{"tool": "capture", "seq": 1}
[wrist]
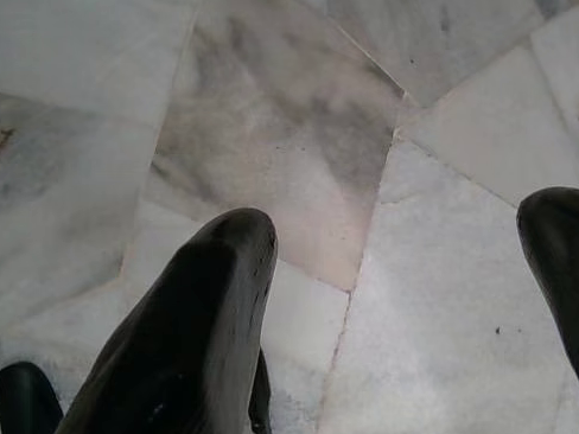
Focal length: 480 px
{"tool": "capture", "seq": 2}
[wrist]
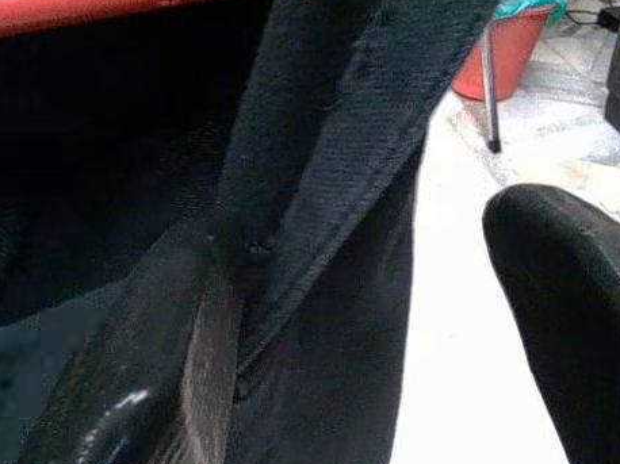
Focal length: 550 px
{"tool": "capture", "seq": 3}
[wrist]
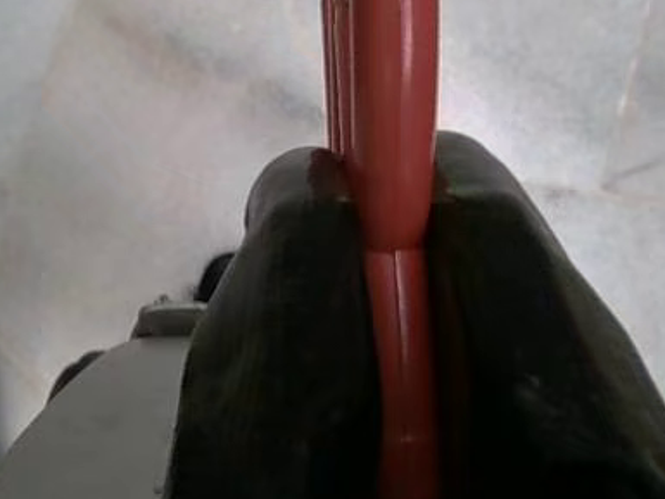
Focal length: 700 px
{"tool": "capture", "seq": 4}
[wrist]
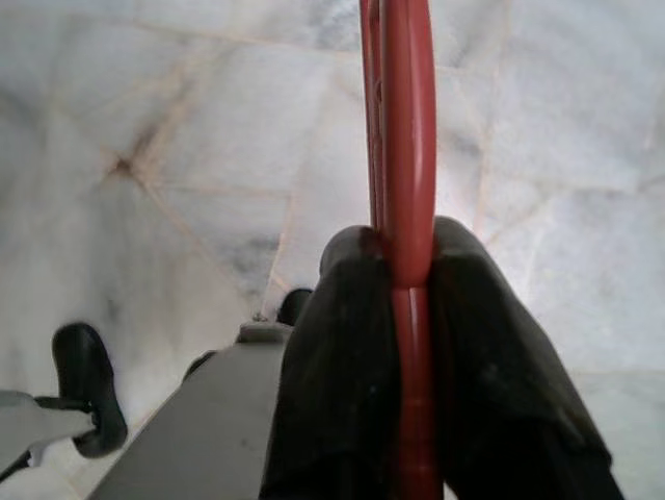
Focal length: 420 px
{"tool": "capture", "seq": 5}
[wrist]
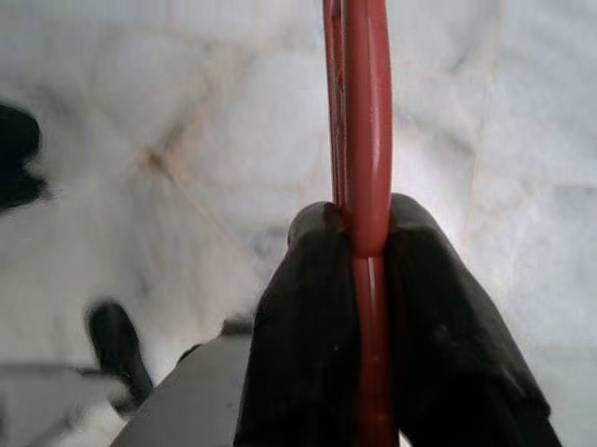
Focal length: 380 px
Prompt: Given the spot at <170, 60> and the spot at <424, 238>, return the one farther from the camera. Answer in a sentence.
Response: Between the spot at <170, 60> and the spot at <424, 238>, the one lying at greater depth is the spot at <170, 60>.

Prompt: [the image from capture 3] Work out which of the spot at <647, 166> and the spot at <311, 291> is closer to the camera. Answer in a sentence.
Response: Checking the spot at <647, 166> against the spot at <311, 291>, the one with less depth is the spot at <311, 291>.

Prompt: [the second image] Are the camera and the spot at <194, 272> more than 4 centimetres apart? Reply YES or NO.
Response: YES

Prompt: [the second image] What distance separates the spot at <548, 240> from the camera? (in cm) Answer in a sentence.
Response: Along the camera's viewing axis, the spot at <548, 240> is 7.8 centimetres out.

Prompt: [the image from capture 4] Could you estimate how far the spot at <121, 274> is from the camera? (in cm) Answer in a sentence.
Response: Along the camera's viewing axis, the spot at <121, 274> is 62.4 centimetres out.

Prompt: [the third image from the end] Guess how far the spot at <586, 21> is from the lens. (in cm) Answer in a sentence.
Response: The camera is separated from the spot at <586, 21> by 63.0 centimetres.

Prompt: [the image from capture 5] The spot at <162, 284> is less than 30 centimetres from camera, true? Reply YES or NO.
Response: NO

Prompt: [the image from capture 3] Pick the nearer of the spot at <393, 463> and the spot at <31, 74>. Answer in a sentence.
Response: Out of the spot at <393, 463> and the spot at <31, 74>, closest to the camera is the spot at <393, 463>.

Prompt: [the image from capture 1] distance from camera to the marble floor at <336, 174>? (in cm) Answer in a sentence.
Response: The image puts the marble floor at <336, 174> at a depth of 65.2 centimetres.

